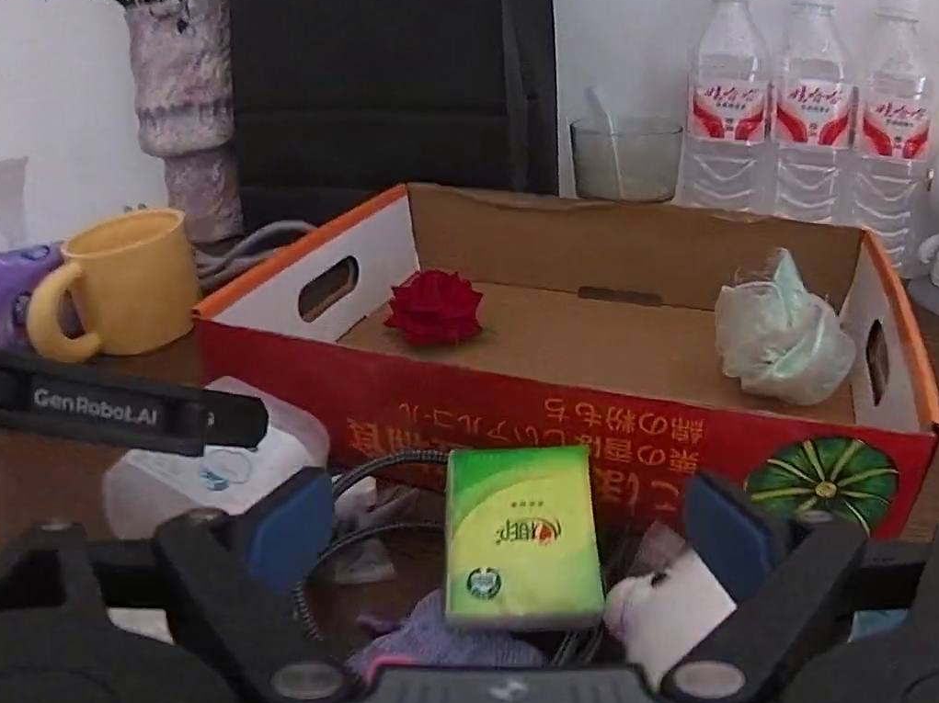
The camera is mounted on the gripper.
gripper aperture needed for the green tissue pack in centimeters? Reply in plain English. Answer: roughly 4.8 cm
